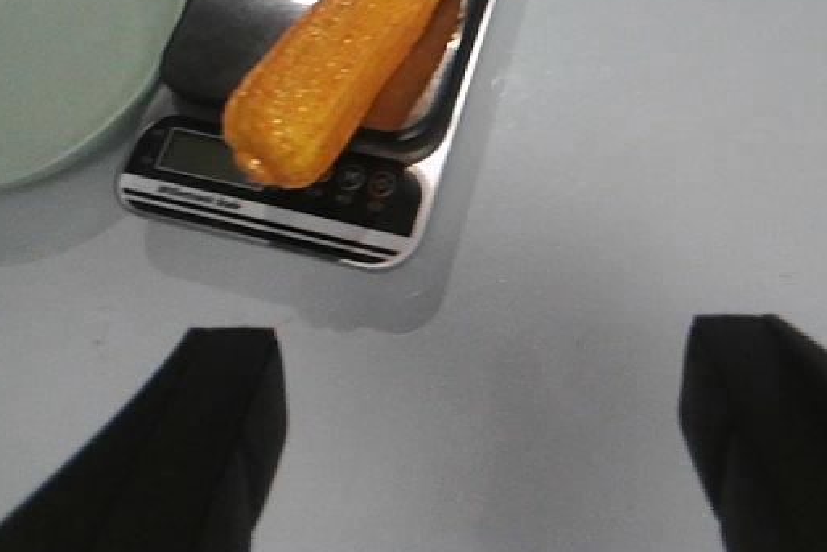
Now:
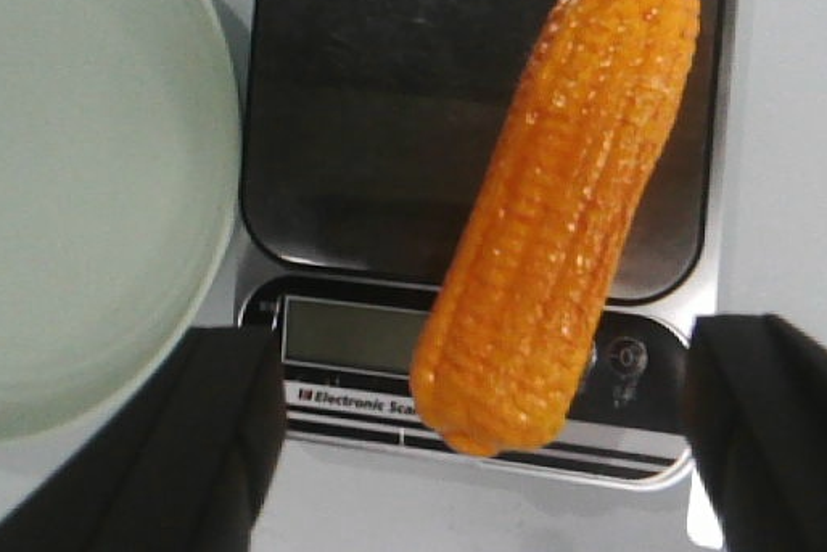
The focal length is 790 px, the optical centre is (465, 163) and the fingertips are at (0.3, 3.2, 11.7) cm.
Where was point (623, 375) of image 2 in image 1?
[376, 195]
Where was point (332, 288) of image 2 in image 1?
[203, 126]
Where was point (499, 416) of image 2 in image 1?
[268, 120]
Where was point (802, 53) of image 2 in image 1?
[538, 50]
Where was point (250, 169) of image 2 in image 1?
[175, 39]
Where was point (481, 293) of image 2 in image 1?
[279, 60]
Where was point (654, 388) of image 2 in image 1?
[394, 206]
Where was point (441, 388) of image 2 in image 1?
[239, 107]
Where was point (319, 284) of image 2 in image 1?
[195, 122]
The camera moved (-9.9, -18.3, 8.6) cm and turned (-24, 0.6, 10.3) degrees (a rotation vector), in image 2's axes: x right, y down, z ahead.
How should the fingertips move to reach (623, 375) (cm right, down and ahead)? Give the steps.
Match in image 1: (376, 195)
Lens distortion: small
Corrected for the turn = (376, 195) rotated by (24, -0.6, -10.3) degrees = (337, -131)
Disparity in y = -131 - 375 = -506 px
Pixels from centre = -131 - 163 = -294 px
Depth = (focal length * move down - pixels from centre * move ahead) / disparity = (790 * (-18.3) - (-294) * 8.6) / (-506) = (-14457 - (-2528.4)) / (-506) = -11928.6 / (-506) = 23.6 cm
Right of the camera = (x - centre x) * depth / focal length = (623 - 465) * 23.6 / 790 = 4.7 cm
Down from the camera = (y - centre y) * depth / focal length = (375 - 163) * 23.6 / 790 = 6.3 cm
Offset = (right, down, depth) - fingertips = (4.7, 6.3, 23.6) - (0.3, 3.2, 11.7) = (4.4, 3.1, 11.9) cm
Between the fingers? no
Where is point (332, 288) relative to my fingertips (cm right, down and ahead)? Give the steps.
Match in image 1: (203, 126)
Lens distortion: small
Corrected for the turn = (203, 126) rotated by (24, -0.6, -10.3) degrees = (131, -176)
Disparity in y = -176 - 288 = -464 px
Pixels from centre = -176 - 163 = -339 px
Depth = (focal length * move down - pixels from centre * move ahead) / disparity = (790 * (-18.3) - (-339) * 8.6) / (-464) = (-14457 - (-2915.4)) / (-464) = -11541.6 / (-464) = 24.9 cm
Right of the camera = (x - centre x) * depth / focal length = (332 - 465) * 24.9 / 790 = -4.2 cm
Down from the camera = (y - centre y) * depth / focal length = (288 - 163) * 24.9 / 790 = 3.9 cm
Offset = (right, down, depth) - fingertips = (-4.2, 3.9, 24.9) - (0.3, 3.2, 11.7) = (-4.5, 0.7, 13.2) cm
Between the fingers? no
